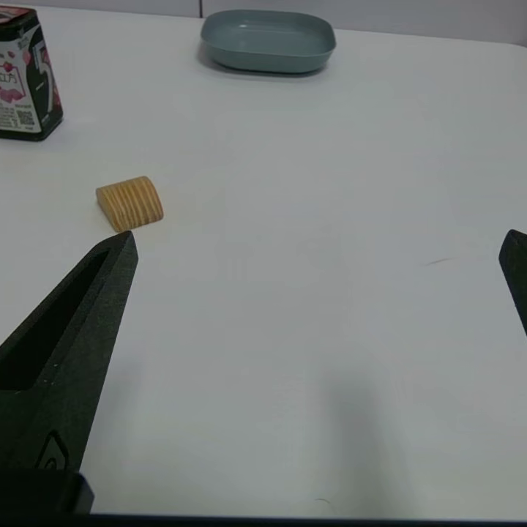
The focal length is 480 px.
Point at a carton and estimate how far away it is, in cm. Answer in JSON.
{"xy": [9, 70], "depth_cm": 30.9}
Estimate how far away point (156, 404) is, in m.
0.20
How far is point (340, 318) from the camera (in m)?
0.24
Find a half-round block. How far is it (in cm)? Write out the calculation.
Location: (129, 203)
Endpoints: (102, 213), (157, 195)
Apparent size = sqrt((157 - 102)^2 + (213 - 195)^2) = 58 px
Actual size ≈ 3.3 cm
Depth = focal length * actual size / apparent size = 480 * 3.3 / 58 = 27.3 cm
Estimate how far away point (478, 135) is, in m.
0.40
